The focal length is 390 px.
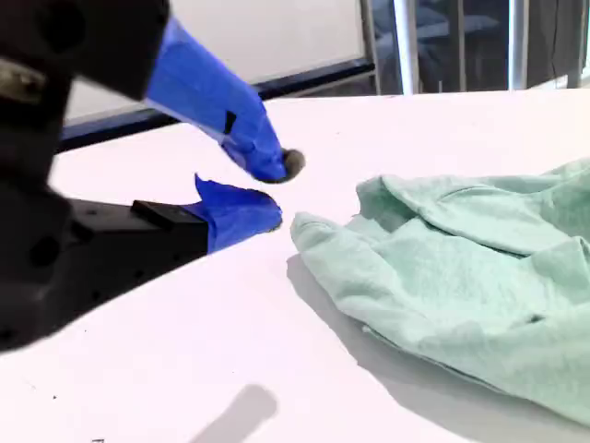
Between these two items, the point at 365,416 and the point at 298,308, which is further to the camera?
the point at 298,308

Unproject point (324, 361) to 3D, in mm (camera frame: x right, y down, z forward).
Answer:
(3, 64, 158)

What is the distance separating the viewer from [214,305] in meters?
0.215

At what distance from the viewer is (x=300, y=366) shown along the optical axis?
6.23 inches

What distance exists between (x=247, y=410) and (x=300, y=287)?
0.081m

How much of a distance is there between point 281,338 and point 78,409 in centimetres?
8.2

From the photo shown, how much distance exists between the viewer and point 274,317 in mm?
193

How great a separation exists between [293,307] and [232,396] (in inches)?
2.24

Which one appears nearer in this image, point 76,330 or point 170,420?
point 170,420

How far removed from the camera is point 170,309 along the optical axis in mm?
219

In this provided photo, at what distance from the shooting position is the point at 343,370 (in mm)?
152

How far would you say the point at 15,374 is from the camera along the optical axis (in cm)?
18.9

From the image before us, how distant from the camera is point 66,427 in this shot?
0.151 m

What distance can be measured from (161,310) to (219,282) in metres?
0.035

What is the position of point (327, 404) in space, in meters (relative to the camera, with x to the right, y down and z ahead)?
(0.004, 0.072, 0.138)

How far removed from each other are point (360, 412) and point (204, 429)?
0.177 feet

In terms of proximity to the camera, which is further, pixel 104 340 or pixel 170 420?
pixel 104 340

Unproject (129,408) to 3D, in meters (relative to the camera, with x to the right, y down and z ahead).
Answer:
(-0.071, 0.081, 0.155)

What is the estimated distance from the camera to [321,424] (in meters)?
0.131

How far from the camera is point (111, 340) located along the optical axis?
20.2 centimetres

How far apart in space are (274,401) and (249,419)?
0.41 inches
